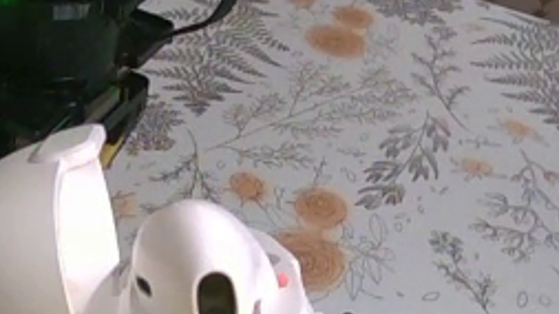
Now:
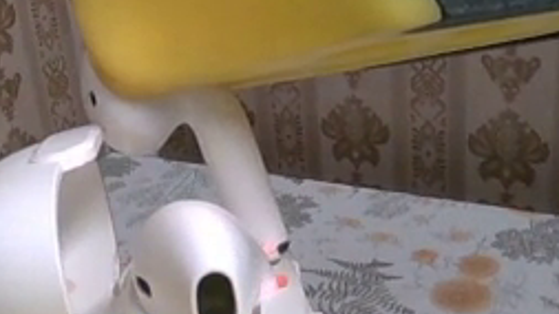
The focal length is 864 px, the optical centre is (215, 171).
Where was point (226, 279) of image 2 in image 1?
moved
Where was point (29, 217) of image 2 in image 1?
moved
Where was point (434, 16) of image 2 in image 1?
moved
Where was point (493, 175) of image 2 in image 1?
out of view
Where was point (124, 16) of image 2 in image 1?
out of view
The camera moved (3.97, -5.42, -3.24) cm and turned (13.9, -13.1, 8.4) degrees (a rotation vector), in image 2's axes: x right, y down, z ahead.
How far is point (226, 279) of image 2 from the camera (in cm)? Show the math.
Same point in image 1: it moved, so can't triangulate
Depth ≈ 7.7 cm
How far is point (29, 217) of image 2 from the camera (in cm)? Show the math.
Same point in image 1: it moved, so can't triangulate
Depth ≈ 7.7 cm
